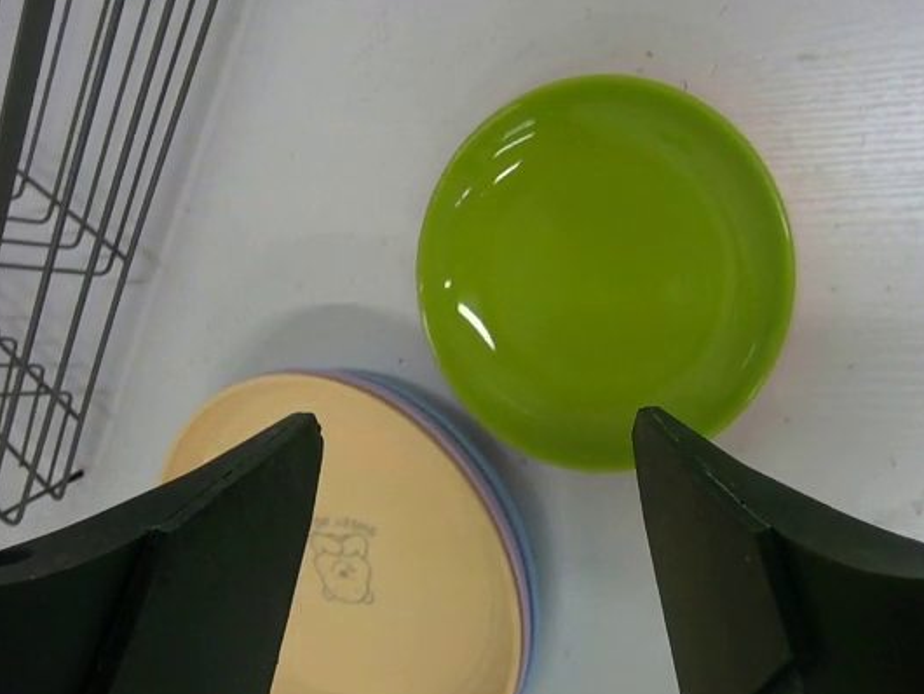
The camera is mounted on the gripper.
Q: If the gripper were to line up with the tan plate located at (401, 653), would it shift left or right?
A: Left
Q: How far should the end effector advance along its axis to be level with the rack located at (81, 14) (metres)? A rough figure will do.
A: 0.31 metres
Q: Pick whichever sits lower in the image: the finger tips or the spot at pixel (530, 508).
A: The spot at pixel (530, 508)
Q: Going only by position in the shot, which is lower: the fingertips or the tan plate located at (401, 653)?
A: The tan plate located at (401, 653)
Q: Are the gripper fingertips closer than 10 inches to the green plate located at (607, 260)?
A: Yes
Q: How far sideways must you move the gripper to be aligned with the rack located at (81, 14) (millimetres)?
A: Left: 232 millimetres
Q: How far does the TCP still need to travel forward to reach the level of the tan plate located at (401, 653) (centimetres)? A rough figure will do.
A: 1 centimetre
